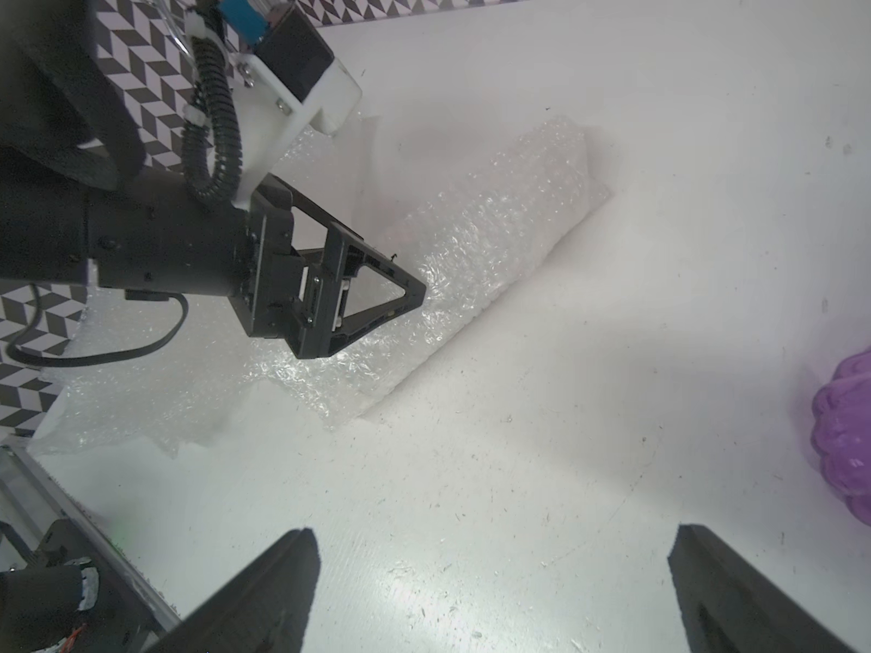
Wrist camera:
[request] How long is a straight line from the fingertips to the bubble wrap near (477, 239)? No need to be exact.
[reply] Approx. 24 cm.
